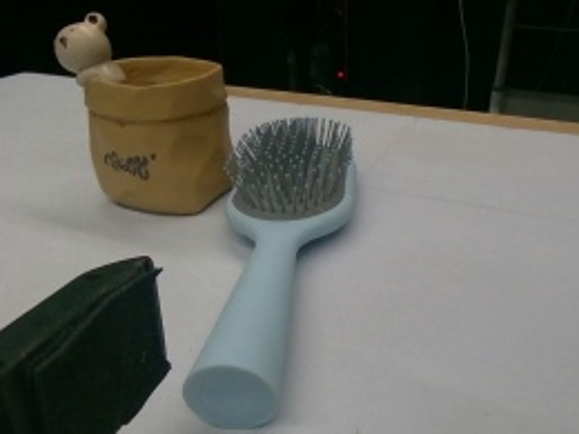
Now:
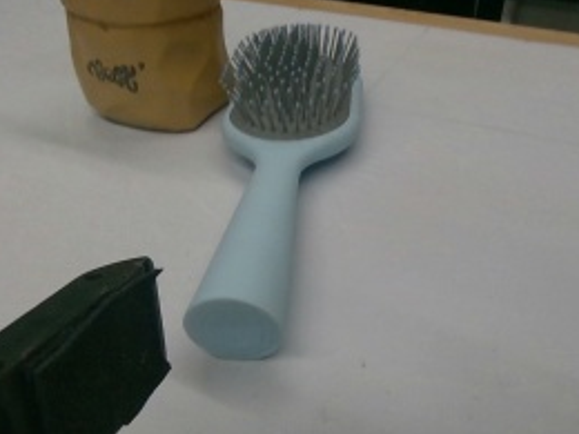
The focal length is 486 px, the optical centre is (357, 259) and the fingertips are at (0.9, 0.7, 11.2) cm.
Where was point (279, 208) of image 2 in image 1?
[277, 282]
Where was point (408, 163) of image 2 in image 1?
[400, 239]
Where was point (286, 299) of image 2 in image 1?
[282, 368]
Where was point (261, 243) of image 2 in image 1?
[259, 314]
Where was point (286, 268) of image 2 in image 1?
[282, 337]
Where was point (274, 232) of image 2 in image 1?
[271, 303]
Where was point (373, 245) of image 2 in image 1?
[367, 316]
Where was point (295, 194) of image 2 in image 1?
[292, 269]
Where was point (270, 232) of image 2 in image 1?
[268, 304]
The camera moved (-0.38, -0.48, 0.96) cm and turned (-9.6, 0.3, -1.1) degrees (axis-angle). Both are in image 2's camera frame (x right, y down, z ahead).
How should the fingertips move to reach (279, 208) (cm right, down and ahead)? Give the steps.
Same point in image 1: (277, 282)
Lens distortion: small
Corrected for the turn = (277, 282) rotated by (9.6, -0.3, 1.1) degrees = (274, 199)
Disparity in y = 199 - 208 = -9 px, too small to triangulate
Depth ≈ 18.6 cm
Right of the camera = (x - centre x) × depth / focal length = (279 - 357) × 18.6 / 486 = -3.0 cm
Down from the camera = (y - centre y) × depth / focal length = (208 - 259) × 18.6 / 486 = -2.0 cm
From the fingertips = (right, down, depth) - fingertips = (-3.0, -2.0, 18.6) - (0.9, 0.7, 11.2) = (-3.9, -2.7, 7.4) cm
Between the fingers? no
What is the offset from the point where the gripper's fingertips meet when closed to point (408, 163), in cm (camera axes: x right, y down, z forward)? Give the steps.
Same point in image 1: (400, 239)
Lens distortion: small
Corrected for the turn = (400, 239) rotated by (9.6, -0.3, 1.1) degrees = (399, 157)
Disparity in x = 399 - 408 = -9 px, too small to triangulate
Depth ≈ 24.7 cm
Right of the camera = (x - centre x) × depth / focal length = (408 - 357) × 24.7 / 486 = 2.6 cm
Down from the camera = (y - centre y) × depth / focal length = (163 - 259) × 24.7 / 486 = -4.9 cm
From the fingertips = (right, down, depth) - fingertips = (2.6, -4.9, 24.7) - (0.9, 0.7, 11.2) = (1.7, -5.6, 13.5) cm
Between the fingers? no
